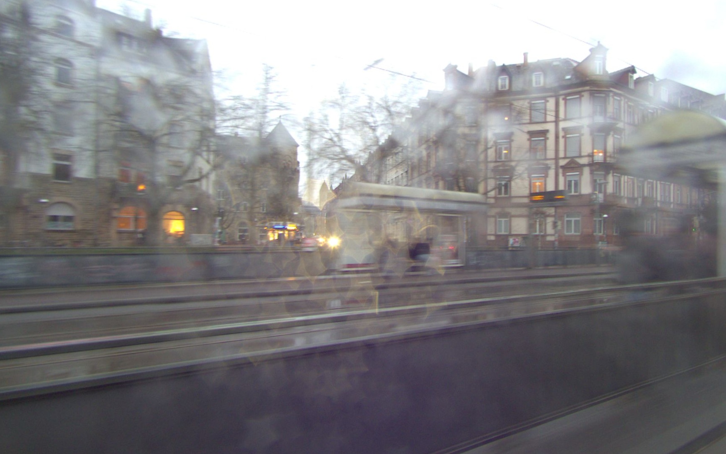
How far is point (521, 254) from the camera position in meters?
17.7

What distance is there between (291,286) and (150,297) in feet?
10.1

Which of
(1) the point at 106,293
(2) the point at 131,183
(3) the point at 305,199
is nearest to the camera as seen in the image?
(1) the point at 106,293

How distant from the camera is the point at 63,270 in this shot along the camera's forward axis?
30.6ft

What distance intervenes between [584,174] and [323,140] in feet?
89.4

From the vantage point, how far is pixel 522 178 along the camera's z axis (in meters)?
42.4

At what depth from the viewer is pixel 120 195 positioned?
34.5m

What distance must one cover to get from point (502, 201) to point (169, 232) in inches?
1276

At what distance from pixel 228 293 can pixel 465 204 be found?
27.4 ft

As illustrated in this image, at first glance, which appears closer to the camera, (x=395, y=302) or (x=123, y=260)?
(x=123, y=260)

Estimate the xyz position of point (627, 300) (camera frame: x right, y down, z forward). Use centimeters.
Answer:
(270, 72, 420)

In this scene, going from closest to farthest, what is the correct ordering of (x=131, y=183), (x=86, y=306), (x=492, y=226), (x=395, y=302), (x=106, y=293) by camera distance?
(x=86, y=306), (x=106, y=293), (x=395, y=302), (x=131, y=183), (x=492, y=226)

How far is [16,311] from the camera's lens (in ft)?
23.8

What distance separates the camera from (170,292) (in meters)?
8.86

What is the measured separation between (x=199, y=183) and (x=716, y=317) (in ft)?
138

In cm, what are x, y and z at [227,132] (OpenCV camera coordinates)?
(-789, -530, 2436)

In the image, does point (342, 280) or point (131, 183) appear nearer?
point (342, 280)

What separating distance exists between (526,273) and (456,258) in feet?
8.33

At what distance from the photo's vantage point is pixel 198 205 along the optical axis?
1548 inches

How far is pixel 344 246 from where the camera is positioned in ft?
42.9

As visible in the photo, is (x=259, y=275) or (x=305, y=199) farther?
(x=305, y=199)

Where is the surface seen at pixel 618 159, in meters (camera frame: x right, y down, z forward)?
(3.59, -0.92, 5.83)

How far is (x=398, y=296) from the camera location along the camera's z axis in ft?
43.0
